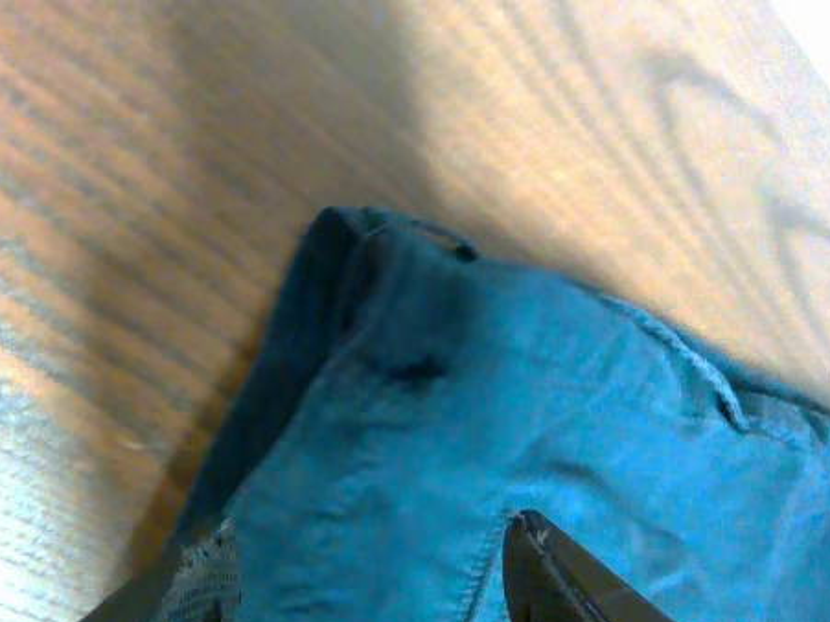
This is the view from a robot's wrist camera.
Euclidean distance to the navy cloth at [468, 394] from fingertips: 4.5 inches
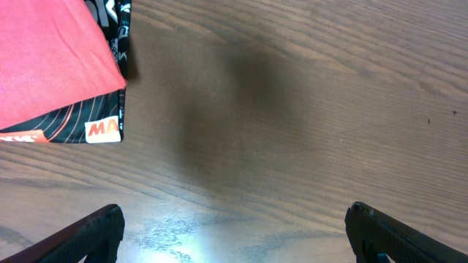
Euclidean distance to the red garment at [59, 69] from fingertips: 7.3 inches
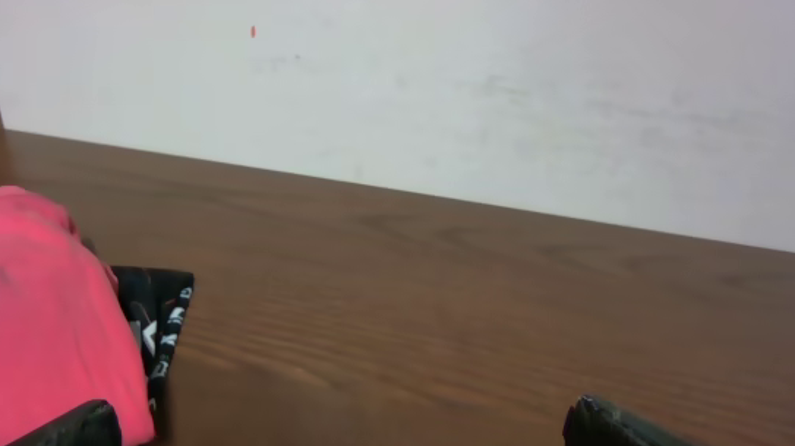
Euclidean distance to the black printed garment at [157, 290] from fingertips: 11.8 inches
